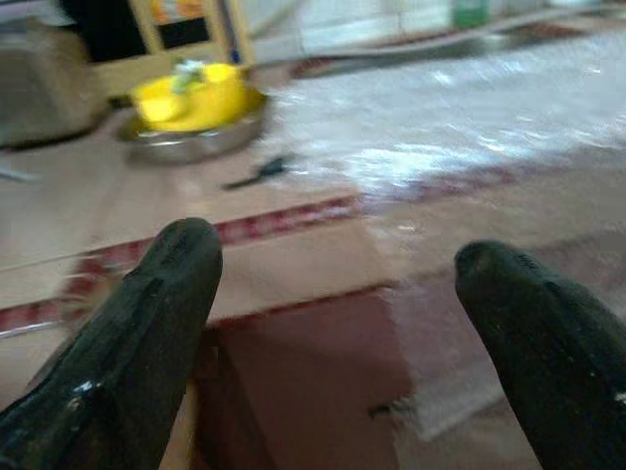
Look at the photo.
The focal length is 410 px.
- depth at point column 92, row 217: 31.7cm
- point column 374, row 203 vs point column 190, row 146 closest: Point column 374, row 203
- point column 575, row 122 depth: 28.1cm
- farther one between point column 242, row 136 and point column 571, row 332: Point column 242, row 136
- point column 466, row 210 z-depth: 27.4cm
